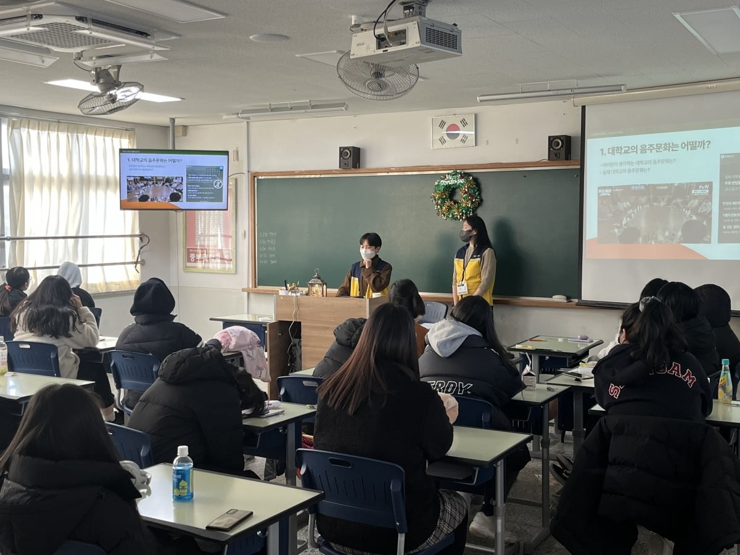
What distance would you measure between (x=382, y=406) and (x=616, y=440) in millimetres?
926

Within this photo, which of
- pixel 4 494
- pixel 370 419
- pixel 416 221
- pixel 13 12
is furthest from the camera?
pixel 416 221

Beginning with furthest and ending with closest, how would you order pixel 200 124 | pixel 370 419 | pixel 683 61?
pixel 200 124 > pixel 683 61 > pixel 370 419

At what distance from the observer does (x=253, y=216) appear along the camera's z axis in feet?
30.8

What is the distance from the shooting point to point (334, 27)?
475 centimetres

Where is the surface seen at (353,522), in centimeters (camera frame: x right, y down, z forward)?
(-6, 90, 285)

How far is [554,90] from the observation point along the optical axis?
661 centimetres

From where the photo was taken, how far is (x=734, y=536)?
273 cm

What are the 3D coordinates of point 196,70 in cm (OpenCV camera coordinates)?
(-138, -164, 619)

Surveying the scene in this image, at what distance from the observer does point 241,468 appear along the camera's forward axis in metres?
3.20

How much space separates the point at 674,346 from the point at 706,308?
6.53 feet

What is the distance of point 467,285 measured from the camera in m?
7.60

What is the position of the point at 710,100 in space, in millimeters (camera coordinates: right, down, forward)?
(2850, -1478, 6520)

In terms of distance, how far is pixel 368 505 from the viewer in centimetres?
279

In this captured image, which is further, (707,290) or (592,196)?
(592,196)

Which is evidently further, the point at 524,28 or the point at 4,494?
the point at 524,28

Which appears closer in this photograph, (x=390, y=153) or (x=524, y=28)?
(x=524, y=28)

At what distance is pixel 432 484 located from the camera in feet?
9.51

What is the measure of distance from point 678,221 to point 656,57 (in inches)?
68.7

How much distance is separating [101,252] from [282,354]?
11.2 feet

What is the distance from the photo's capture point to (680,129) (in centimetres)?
667

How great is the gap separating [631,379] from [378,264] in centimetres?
444

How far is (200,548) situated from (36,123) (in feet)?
23.2
